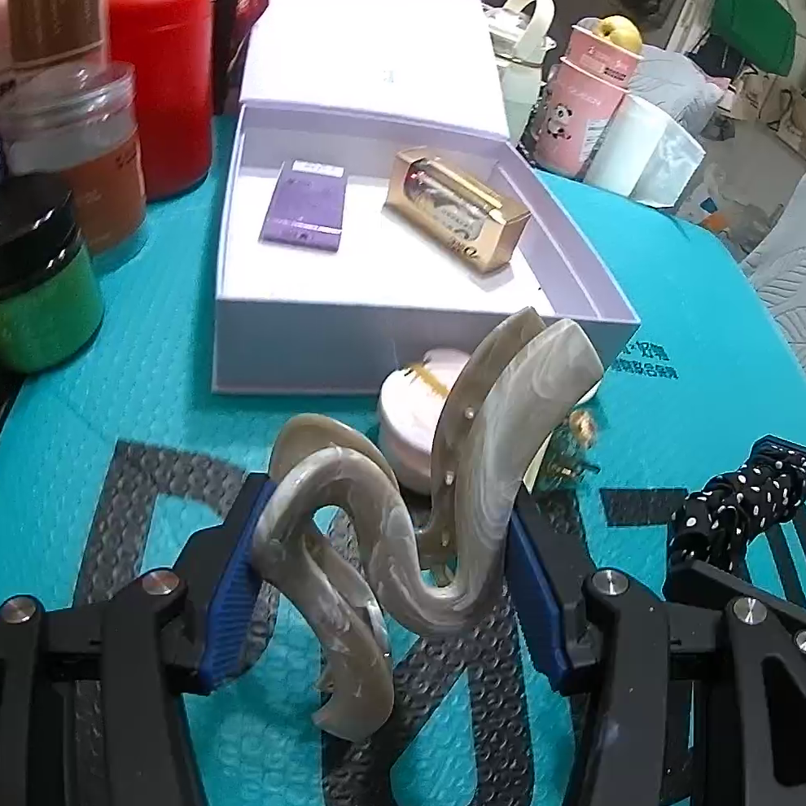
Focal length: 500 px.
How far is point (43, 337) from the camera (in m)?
0.20
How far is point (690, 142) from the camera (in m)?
0.44
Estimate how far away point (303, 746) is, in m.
0.13
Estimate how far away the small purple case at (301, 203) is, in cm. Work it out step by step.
Real span ≈ 5.0 cm
Edges: (270, 199), (343, 210)
Span in the image = sqrt((343 - 270)^2 + (210 - 199)^2) = 74 px
Distance from the camera = focal length * real span / span in the image = 500 * 5.0 / 74 = 33.8 cm
